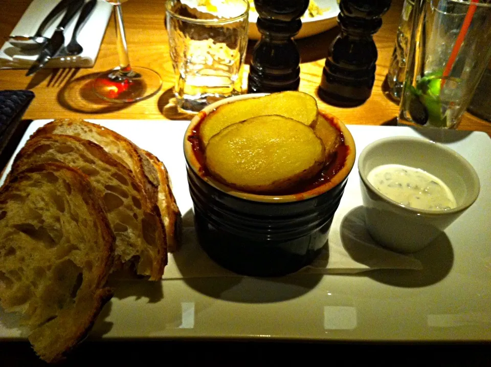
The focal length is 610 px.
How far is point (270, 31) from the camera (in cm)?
45.7
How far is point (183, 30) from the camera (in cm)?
44.6
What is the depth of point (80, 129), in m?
0.365
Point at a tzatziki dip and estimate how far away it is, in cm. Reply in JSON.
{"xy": [411, 187], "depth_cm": 36.2}
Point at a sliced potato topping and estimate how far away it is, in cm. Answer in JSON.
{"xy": [261, 108], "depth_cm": 33.2}
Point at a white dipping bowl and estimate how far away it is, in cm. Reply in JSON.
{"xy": [404, 217], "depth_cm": 33.1}
